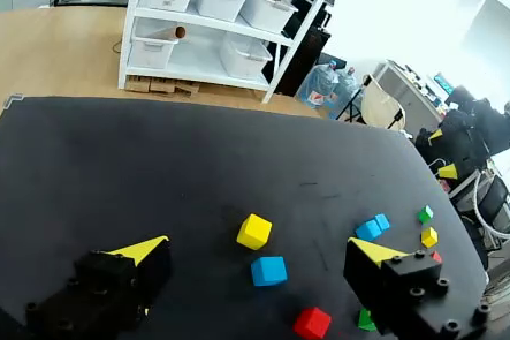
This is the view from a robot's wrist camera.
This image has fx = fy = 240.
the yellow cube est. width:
4 centimetres
